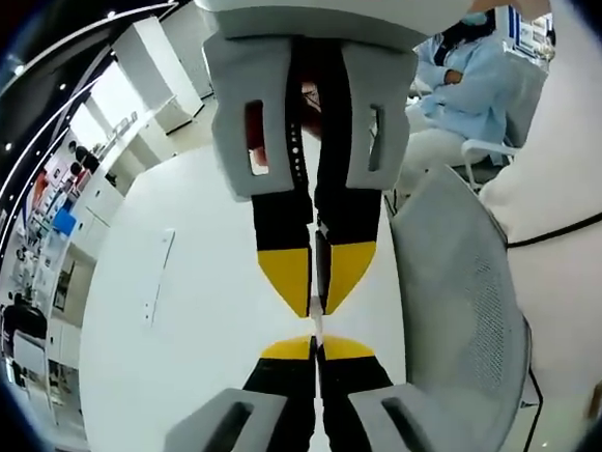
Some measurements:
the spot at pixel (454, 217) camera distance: 0.253m
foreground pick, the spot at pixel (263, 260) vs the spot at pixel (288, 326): the spot at pixel (263, 260)
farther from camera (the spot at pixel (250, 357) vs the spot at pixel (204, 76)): the spot at pixel (204, 76)
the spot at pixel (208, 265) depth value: 0.470m
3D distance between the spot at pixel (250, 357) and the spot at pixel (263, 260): 0.327m
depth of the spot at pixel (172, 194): 0.699m
